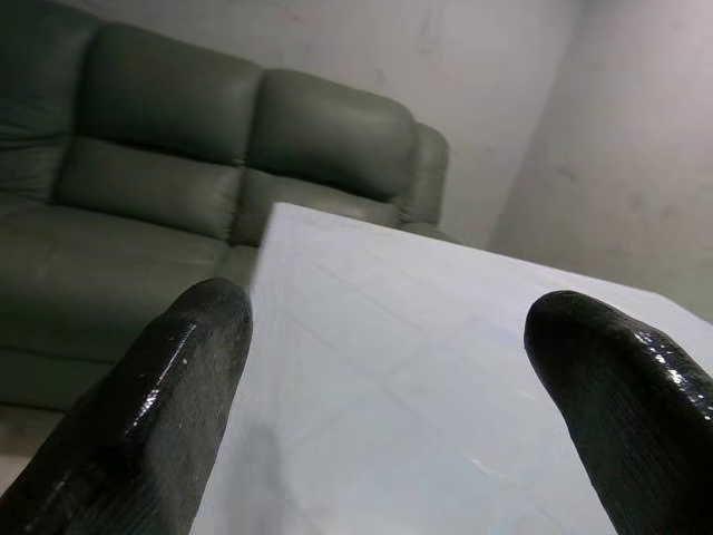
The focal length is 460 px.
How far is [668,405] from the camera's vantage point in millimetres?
63

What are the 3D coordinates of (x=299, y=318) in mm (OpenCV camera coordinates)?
(-50, 42, 364)

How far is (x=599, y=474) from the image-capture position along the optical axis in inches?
3.04

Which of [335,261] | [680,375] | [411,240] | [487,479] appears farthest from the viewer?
[411,240]

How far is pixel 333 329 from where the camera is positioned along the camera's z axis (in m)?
0.363

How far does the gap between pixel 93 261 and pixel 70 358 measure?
20.8 centimetres

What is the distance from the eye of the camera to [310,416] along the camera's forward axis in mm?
253

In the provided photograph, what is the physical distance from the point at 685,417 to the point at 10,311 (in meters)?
1.061

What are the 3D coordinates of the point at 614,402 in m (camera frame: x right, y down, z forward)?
(0.041, 0.022, 0.074)

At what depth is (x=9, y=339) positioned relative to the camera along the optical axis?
88.2 cm

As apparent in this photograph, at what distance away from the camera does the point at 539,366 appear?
0.099 meters

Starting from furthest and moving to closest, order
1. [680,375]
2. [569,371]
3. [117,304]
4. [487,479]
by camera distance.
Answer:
[117,304]
[487,479]
[569,371]
[680,375]

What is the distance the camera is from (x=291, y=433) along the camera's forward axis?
0.236 meters

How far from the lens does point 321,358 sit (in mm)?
315

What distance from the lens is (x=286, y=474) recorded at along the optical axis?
21.0 cm

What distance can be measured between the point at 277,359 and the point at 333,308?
4.29 inches

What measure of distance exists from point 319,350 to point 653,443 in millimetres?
273

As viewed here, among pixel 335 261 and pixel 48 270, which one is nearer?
pixel 335 261

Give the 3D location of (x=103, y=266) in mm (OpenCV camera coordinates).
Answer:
(-527, 3, 915)

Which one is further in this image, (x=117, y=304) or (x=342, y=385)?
(x=117, y=304)

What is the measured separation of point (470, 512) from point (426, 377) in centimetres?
11.9

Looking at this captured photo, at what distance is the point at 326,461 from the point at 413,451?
54 millimetres

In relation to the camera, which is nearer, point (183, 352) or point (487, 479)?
point (183, 352)
